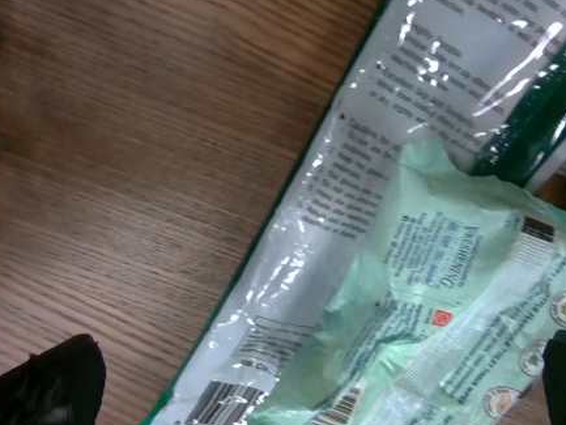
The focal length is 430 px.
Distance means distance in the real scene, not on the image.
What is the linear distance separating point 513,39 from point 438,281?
74 mm

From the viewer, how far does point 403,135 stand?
0.439 ft

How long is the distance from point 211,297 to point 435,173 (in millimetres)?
109

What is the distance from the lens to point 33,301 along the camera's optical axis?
199 mm

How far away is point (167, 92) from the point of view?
155mm

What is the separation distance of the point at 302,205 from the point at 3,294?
0.489ft

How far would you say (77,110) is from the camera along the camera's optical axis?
0.537ft

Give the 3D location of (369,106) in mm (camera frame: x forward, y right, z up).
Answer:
(130, 27, 33)

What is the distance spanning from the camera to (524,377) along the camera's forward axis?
127 millimetres

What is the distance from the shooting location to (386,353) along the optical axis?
0.449 ft

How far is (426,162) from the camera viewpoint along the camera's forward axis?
11.3cm

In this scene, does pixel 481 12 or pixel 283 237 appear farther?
pixel 283 237

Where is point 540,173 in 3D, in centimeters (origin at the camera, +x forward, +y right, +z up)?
(13.1, 8.4, 1.3)

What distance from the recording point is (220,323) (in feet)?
0.537

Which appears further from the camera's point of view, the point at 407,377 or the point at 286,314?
the point at 286,314

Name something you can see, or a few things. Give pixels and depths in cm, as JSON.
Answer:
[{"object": "glove packet", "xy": [454, 272], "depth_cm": 11.9}]

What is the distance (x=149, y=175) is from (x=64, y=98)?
0.133 feet

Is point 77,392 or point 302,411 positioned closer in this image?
point 77,392
